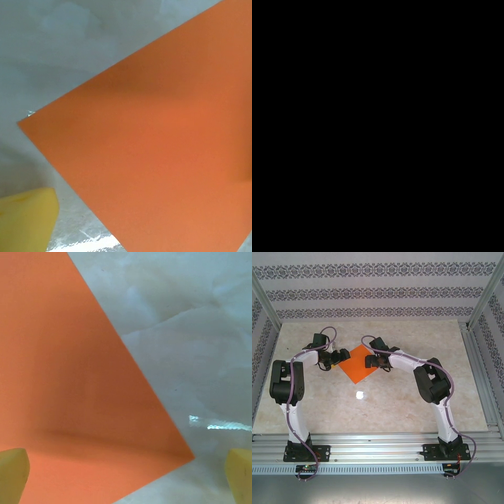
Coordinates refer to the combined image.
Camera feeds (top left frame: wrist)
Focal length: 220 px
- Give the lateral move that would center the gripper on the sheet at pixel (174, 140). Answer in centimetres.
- right: 0.8 centimeters
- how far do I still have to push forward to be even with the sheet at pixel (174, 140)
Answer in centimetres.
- ~4.8 centimeters
